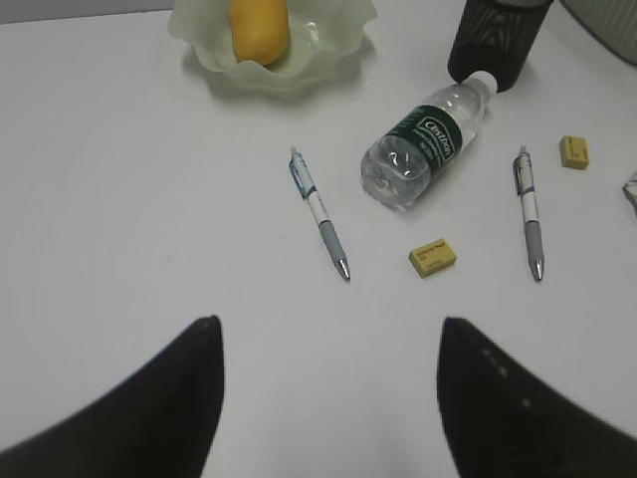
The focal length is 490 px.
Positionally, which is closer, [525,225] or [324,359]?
[324,359]

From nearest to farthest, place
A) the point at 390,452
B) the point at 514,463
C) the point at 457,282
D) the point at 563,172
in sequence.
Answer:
the point at 514,463, the point at 390,452, the point at 457,282, the point at 563,172

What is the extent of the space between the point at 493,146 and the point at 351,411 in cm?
29.5

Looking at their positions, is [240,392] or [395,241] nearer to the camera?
[240,392]

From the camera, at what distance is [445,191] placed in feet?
1.472

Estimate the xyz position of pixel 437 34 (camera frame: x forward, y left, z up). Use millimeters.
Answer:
(595, -144, 225)

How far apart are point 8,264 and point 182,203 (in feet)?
0.457

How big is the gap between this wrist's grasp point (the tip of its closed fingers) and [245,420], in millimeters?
234

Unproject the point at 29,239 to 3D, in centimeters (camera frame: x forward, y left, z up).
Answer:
(40.0, 23.4, -1.5)

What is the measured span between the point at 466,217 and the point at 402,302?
106mm

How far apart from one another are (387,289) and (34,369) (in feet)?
0.849

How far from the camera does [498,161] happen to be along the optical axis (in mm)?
474

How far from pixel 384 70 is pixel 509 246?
24.9 cm

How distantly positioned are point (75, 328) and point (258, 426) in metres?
0.152

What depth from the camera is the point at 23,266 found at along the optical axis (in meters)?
0.385

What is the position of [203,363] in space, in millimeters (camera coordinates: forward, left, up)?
(102, 24, -30)

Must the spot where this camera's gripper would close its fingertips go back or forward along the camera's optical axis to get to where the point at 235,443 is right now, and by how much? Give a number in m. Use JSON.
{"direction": "forward", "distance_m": 0.196}

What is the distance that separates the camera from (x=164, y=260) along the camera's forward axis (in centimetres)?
39.4

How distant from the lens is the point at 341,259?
15.47 inches

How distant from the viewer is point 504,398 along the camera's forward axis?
0.082 metres

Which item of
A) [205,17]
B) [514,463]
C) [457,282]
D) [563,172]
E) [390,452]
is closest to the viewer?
[514,463]

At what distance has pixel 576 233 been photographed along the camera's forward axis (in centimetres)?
42.7

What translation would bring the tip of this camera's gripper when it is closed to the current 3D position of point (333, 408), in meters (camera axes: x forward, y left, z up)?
(0.212, -0.008, -0.095)

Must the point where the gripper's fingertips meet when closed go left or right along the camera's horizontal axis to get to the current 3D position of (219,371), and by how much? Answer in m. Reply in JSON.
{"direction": "left", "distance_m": 0.026}

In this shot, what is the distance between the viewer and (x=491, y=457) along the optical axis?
0.285 ft

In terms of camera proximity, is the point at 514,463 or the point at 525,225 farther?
the point at 525,225

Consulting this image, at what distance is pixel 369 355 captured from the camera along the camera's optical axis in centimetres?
35.5
